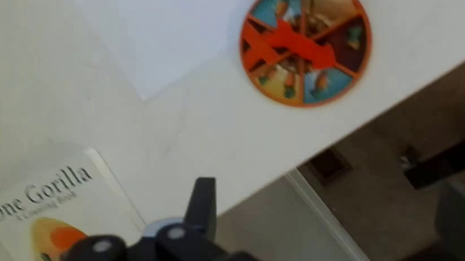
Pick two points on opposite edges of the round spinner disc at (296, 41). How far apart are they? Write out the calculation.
Physical size ≈ 9.6 cm
Endpoints: (243, 23), (366, 66)
Size in the image = √((366 − 243)² + (66 − 23)²) = 130 px
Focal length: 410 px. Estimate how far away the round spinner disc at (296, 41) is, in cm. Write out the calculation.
Distance = focal length × physical size / size in the image = 410 × 9.6 / 130 = 30.3 cm
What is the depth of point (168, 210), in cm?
39.4
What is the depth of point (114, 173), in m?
0.390
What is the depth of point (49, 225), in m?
0.419
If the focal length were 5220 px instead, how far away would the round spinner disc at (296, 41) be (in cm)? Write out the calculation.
Distance = focal length × physical size / size in the image = 5220 × 9.6 / 130 = 385.5 cm
